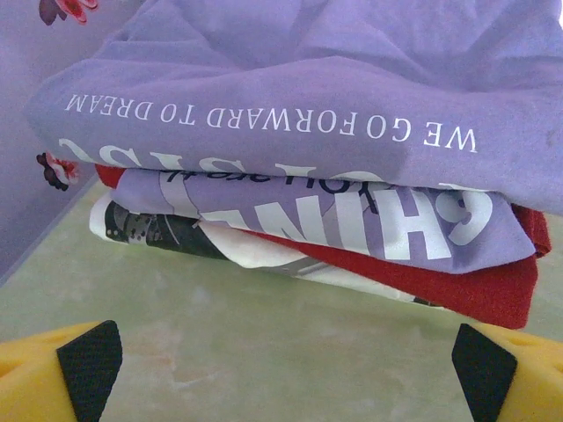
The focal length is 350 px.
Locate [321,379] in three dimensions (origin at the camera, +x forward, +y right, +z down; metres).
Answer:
(0.158, 0.018, 0.077)

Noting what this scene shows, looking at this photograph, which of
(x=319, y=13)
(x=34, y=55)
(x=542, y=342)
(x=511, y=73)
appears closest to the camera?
(x=542, y=342)

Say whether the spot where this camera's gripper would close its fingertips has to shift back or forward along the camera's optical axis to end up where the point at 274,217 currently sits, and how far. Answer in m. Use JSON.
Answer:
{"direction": "forward", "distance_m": 0.059}

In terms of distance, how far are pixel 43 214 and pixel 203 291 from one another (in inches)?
8.16

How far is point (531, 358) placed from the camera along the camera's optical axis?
0.070 meters

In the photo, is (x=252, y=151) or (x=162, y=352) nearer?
(x=252, y=151)

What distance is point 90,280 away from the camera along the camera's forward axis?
0.214 m

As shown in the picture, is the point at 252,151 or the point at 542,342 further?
the point at 252,151

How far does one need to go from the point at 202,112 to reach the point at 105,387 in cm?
10.5

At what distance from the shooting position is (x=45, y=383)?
7.1 cm

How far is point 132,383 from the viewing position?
6.55 inches

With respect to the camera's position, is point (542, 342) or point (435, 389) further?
point (435, 389)

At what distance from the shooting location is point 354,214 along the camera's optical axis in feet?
0.472

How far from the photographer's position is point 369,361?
161 millimetres

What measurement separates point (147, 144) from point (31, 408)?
111mm

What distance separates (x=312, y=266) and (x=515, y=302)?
0.090 meters

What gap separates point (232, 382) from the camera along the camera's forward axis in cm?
16.2

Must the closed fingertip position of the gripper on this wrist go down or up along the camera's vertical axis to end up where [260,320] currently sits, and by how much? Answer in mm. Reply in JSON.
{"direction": "down", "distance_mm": 28}

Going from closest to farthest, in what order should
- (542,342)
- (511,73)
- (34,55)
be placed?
(542,342) < (511,73) < (34,55)

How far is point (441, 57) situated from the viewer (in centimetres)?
17.8

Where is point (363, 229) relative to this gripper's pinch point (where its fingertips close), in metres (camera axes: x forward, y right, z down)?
(0.050, 0.033, -0.022)

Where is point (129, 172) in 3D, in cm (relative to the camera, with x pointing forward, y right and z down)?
(17.2, -7.6, -1.9)

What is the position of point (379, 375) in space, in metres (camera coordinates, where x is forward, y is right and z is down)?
(0.156, 0.045, 0.075)

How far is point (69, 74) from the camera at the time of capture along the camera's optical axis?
0.566 ft

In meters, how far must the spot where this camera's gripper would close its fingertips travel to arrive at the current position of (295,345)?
0.084

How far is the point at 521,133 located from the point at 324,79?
0.260ft

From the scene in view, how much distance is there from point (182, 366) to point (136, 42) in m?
0.179
